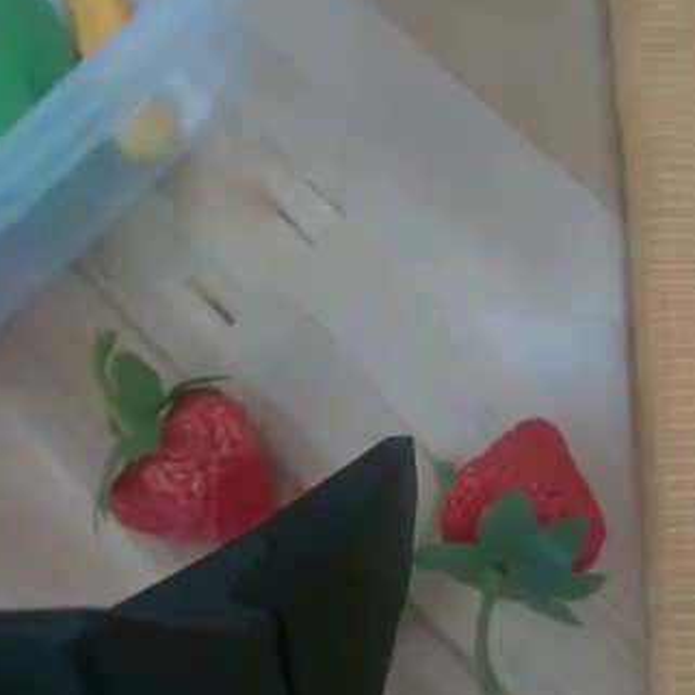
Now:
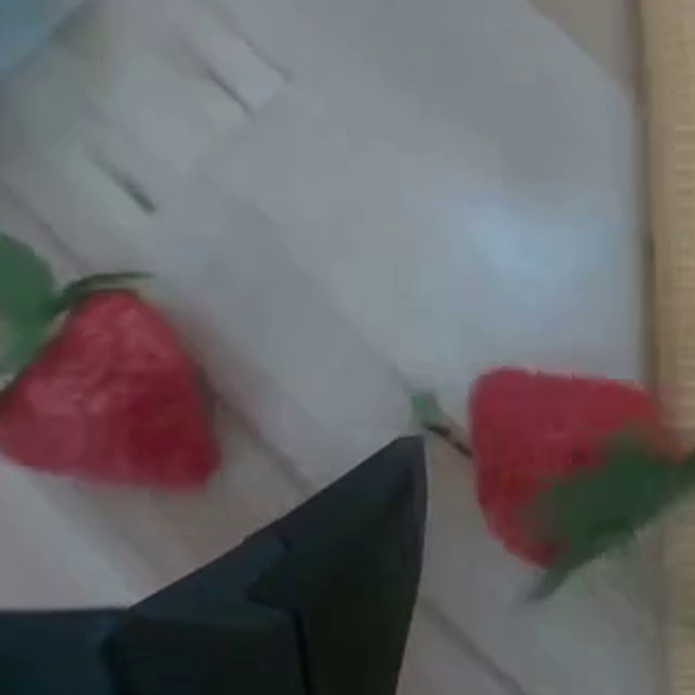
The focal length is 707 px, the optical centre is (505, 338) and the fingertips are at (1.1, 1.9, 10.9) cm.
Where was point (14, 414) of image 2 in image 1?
[133, 492]
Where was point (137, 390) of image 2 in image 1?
[224, 471]
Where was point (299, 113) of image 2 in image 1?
[350, 239]
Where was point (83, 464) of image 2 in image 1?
[183, 531]
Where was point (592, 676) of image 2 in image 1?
[584, 694]
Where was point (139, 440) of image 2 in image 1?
[225, 511]
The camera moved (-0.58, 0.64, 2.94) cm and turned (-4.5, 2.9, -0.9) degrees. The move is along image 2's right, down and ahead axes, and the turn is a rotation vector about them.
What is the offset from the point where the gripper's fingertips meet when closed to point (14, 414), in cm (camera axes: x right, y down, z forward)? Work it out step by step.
Same point in image 1: (133, 492)
Lens distortion: small
Without the rotation = (133, 492) rotated by (4.5, -2.9, 0.9) degrees = (90, 432)
Disparity in x = 90 - 14 = 76 px
Pixels from centre = 90 - 505 = -415 px
Depth = (focal length * move right - pixels from centre * move ahead) / disparity = (707 * (-0.58) - (-415) * 2.94) / 76 = (-410.06 - (-1220.1)) / 76 = 810.04 / 76 = 10.7 cm
Right of the camera = (x - centre x) * depth / focal length = (14 - 505) * 10.7 / 707 = -7.4 cm
Down from the camera = (y - centre y) * depth / focal length = (414 - 338) * 10.7 / 707 = 1.2 cm
From the fingertips = (right, down, depth) - fingertips = (-7.4, 1.2, 10.7) - (1.1, 1.9, 10.9) = (-8.5, -0.7, -0.2) cm
Between the fingers? no
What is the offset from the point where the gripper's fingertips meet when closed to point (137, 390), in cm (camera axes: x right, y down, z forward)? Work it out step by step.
Same point in image 1: (224, 471)
Lens distortion: small
Without the rotation = (224, 471) rotated by (4.5, -2.9, 0.9) degrees = (184, 412)
Disparity in x = 184 - 137 = 47 px
Pixels from centre = 184 - 505 = -321 px
Depth = (focal length * move right - pixels from centre * move ahead) / disparity = (707 * (-0.58) - (-321) * 2.94) / 47 = (-410.06 - (-943.74)) / 47 = 533.68 / 47 = 11.4 cm
Right of the camera = (x - centre x) * depth / focal length = (137 - 505) * 11.4 / 707 = -5.9 cm
Down from the camera = (y - centre y) * depth / focal length = (390 - 338) * 11.4 / 707 = 0.8 cm
From the fingertips = (right, down, depth) - fingertips = (-5.9, 0.8, 11.4) - (1.1, 1.9, 10.9) = (-7.0, -1.1, 0.5) cm
Between the fingers? no
